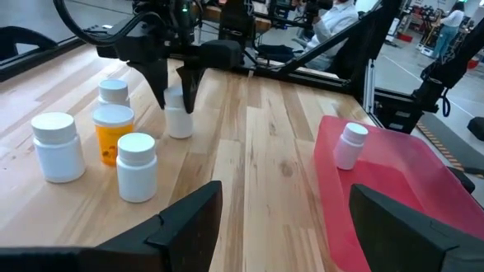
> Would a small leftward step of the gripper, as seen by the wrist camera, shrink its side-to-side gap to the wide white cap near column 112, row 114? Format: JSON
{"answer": "yes"}
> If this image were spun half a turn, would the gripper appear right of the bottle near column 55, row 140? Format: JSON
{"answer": "no"}
